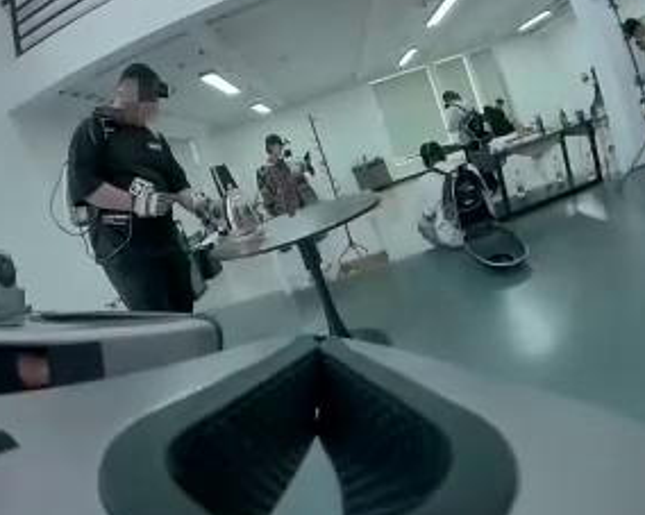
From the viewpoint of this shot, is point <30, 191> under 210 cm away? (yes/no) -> no
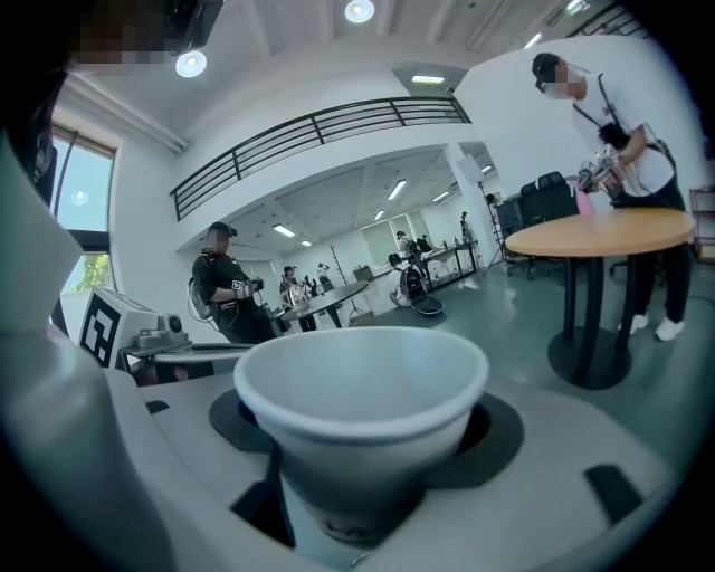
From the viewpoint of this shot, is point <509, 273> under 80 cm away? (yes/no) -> no
